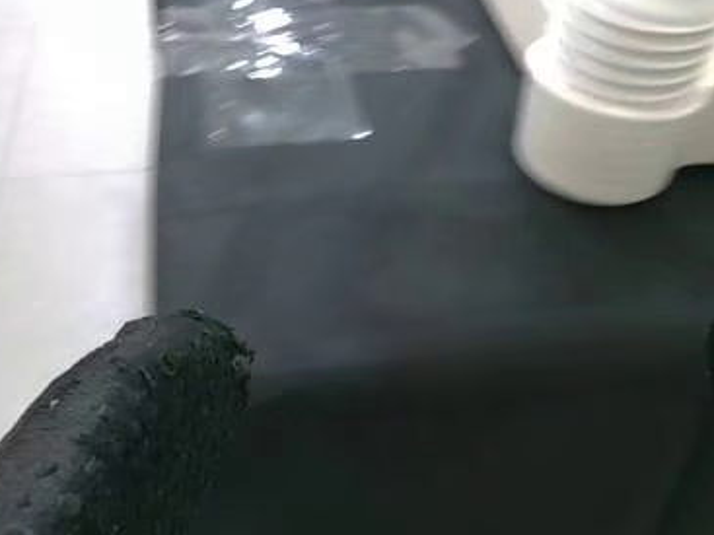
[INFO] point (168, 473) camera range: 7.9 cm
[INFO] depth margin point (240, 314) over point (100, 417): 14.6 cm
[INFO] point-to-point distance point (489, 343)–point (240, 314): 6.9 cm
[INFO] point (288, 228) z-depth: 24.3 cm
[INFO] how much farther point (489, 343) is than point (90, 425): 14.6 cm
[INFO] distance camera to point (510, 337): 21.6 cm
